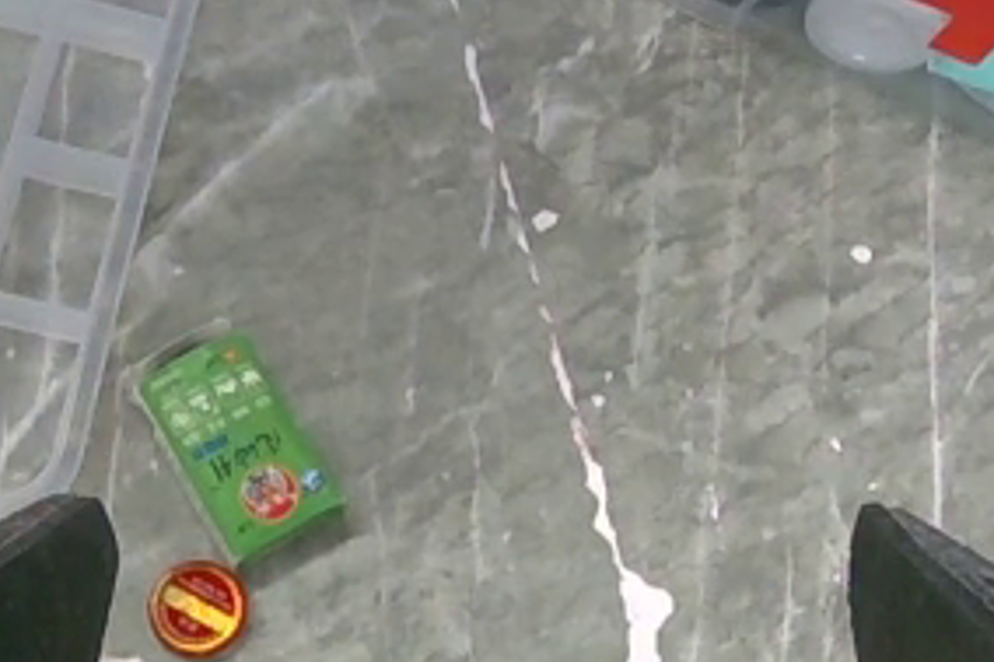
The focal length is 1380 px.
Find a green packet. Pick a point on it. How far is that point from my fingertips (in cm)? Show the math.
Where the fingertips would meet: at (542, 539), depth ≈ 14.9 cm
Green packet: at (250, 464), depth ≈ 36.7 cm
Ahead = object depth - fingertip depth = 36.7 - 14.9 = 21.8 cm
Right of the fingertips ≈ -7.6 cm
Down from the fingertips ≈ 0.7 cm
Straight-line distance = √(ahead² + right² + down²) = √(21.8² + (-7.6)² + 0.7²) = 23.1 cm
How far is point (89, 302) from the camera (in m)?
0.388
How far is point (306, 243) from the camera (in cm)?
41.1
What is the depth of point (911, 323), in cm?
46.4
